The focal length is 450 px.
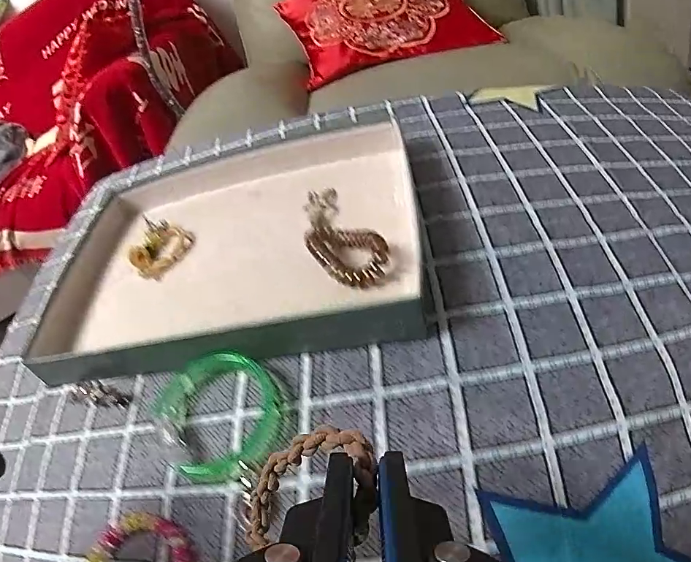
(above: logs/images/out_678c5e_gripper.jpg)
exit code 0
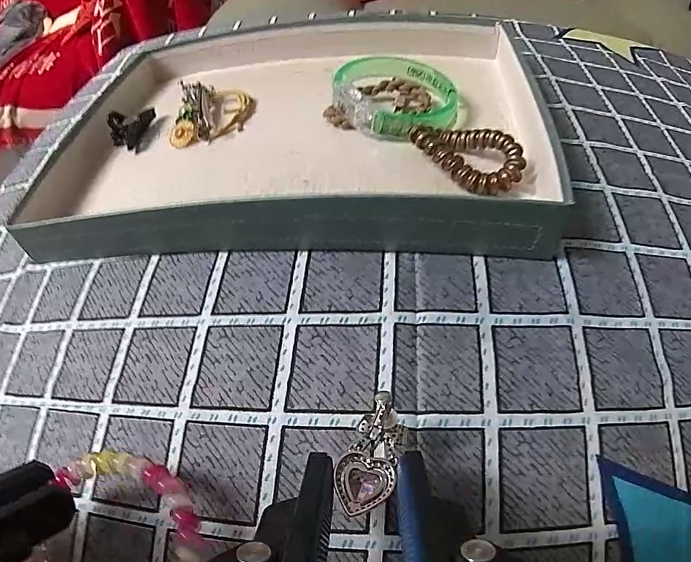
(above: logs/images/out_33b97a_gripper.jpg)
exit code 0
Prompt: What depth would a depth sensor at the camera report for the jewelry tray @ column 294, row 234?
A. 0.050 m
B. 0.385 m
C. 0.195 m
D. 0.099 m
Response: C

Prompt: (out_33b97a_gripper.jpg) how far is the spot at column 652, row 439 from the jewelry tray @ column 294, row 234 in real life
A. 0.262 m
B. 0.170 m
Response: B

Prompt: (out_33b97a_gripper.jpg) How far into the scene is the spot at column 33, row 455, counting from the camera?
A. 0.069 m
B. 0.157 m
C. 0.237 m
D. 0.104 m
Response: B

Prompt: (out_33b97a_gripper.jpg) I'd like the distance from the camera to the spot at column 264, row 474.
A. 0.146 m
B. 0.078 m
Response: A

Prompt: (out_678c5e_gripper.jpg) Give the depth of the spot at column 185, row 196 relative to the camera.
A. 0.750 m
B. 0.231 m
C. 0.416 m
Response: C

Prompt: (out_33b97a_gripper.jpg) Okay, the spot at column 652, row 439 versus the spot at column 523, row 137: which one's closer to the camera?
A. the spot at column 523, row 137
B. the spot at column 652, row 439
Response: B

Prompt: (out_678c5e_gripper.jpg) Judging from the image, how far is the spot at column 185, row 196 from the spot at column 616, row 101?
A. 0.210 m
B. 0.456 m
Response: B

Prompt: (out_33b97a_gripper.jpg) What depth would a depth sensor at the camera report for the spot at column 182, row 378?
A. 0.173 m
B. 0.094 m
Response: A

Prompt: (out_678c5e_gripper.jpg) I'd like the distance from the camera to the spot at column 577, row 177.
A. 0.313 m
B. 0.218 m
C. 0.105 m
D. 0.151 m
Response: A

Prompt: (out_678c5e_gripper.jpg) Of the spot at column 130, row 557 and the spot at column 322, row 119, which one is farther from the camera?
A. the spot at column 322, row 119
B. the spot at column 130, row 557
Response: A

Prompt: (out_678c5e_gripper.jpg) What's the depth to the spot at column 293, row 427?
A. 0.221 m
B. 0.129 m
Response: A

